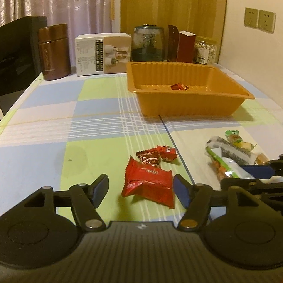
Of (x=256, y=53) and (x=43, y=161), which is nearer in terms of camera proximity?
(x=43, y=161)

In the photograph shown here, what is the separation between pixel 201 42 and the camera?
21.25 inches

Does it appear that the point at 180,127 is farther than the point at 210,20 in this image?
No

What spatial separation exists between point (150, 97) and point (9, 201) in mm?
280

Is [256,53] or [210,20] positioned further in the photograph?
[210,20]

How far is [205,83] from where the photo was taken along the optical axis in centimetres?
44.4

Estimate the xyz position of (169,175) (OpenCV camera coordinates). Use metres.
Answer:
(0.031, 0.038, 0.180)

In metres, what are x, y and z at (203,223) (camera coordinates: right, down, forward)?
(0.027, 0.036, 0.061)

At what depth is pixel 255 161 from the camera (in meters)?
0.21

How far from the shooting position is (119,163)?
0.748 ft

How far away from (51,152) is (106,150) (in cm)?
9.3

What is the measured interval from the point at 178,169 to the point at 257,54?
0.61 meters

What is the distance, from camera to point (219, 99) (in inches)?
11.24

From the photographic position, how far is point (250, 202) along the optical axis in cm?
7.1

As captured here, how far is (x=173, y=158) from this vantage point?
0.735ft

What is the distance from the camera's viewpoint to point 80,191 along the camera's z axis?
9.0cm

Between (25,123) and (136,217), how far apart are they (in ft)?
0.99
